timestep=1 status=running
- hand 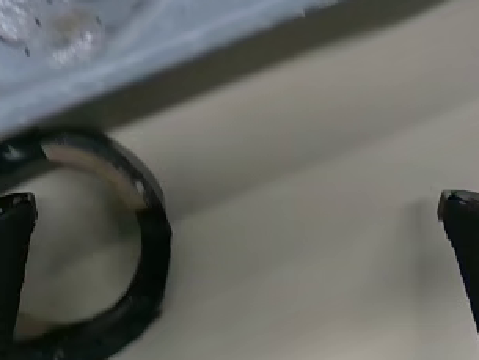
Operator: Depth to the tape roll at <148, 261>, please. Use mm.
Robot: 106 millimeters
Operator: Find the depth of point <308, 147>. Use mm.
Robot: 112 millimeters
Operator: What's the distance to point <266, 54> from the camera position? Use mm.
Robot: 109 millimeters
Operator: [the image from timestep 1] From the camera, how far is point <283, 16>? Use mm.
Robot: 90 millimeters
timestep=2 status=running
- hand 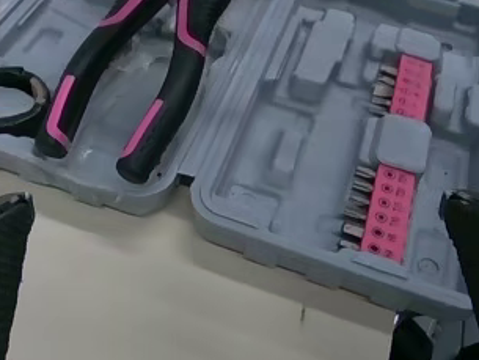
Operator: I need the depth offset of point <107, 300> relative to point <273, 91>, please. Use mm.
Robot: -65 millimeters
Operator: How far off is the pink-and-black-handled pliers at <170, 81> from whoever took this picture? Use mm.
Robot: 245 millimeters
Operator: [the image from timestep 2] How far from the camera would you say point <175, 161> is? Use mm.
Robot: 259 millimeters
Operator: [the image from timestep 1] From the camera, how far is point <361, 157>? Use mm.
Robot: 113 millimeters
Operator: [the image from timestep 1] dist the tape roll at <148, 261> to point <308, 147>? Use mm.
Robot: 35 millimeters
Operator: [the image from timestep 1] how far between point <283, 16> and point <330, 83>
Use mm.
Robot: 24 millimeters
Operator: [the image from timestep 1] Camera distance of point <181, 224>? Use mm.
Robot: 111 millimeters
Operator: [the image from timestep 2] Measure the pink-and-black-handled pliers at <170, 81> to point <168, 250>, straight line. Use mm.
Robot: 68 millimeters
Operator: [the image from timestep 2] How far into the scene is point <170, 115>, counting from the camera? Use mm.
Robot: 243 millimeters
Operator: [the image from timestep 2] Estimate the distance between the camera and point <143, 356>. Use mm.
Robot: 220 millimeters
